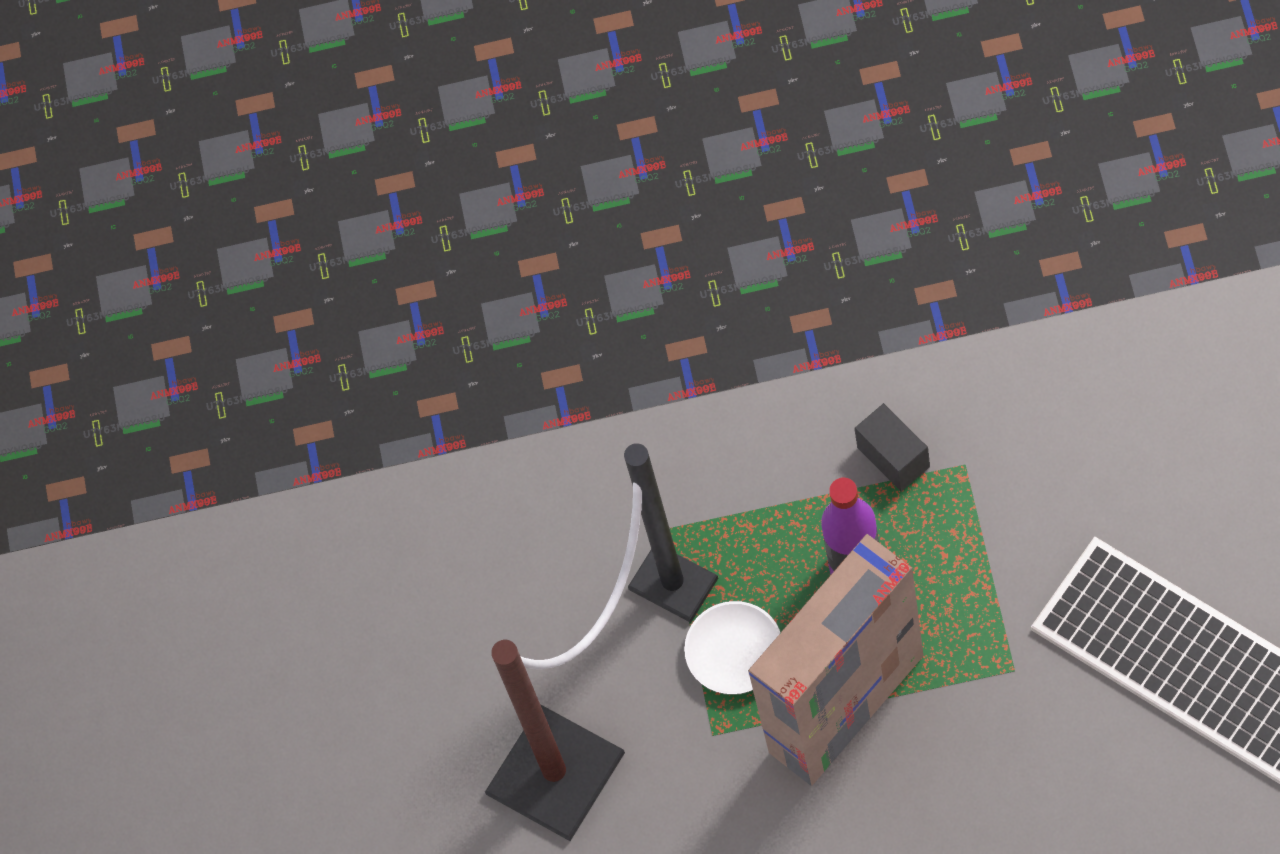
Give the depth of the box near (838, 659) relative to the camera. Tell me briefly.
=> Along the camera's viewing axis, the box near (838, 659) is 13.5 ft out.
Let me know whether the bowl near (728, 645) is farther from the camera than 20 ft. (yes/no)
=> no
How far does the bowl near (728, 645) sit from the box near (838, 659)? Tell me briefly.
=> The distance of the box near (838, 659) from the bowl near (728, 645) is about 1.0 ft.
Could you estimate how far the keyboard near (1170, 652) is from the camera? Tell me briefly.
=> Relative to the camera, the keyboard near (1170, 652) sits at a depth of 14.2 ft.
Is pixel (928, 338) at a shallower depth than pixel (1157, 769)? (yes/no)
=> no
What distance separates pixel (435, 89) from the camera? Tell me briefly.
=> Seen from the camera, pixel (435, 89) lies at a depth of 18.6 ft.
